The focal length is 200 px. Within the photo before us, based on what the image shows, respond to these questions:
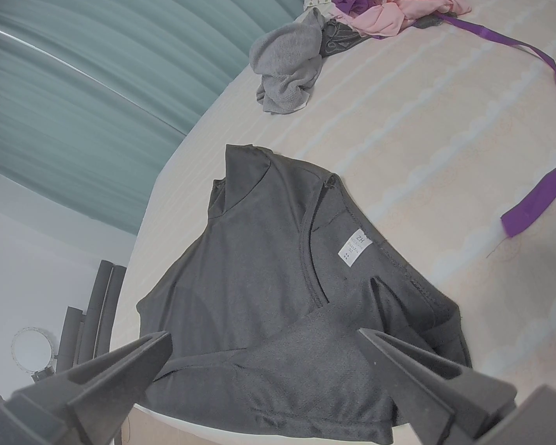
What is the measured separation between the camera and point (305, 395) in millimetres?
139

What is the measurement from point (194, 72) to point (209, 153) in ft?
3.556

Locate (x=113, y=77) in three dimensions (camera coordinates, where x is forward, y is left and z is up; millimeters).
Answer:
(1005, 1167, 1096)

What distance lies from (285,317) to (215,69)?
162.5 cm

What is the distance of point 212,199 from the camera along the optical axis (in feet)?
1.300

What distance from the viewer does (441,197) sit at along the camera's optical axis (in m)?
0.144

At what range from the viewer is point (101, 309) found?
1545mm

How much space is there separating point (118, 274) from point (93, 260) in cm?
36.5

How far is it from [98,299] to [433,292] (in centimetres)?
260.1

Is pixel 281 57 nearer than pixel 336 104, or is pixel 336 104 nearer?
pixel 336 104

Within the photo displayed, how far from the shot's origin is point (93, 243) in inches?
71.83

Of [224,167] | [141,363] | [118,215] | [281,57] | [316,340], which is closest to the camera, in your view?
[141,363]

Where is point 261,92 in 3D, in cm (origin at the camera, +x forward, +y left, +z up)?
(47.5, 3.8, 33.7)

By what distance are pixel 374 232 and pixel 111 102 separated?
6.367ft

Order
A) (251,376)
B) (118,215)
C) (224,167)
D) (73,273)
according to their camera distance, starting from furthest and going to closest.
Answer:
(118,215) → (73,273) → (224,167) → (251,376)

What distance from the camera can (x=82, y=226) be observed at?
177.9cm

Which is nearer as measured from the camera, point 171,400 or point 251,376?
point 251,376

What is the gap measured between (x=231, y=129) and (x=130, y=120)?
1398mm

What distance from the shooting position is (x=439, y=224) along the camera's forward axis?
138mm

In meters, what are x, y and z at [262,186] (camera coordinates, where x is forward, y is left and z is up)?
(0.309, 0.023, 0.055)

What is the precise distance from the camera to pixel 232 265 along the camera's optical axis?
0.280m

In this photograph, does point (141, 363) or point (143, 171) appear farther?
point (143, 171)

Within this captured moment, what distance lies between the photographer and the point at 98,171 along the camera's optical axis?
1539mm
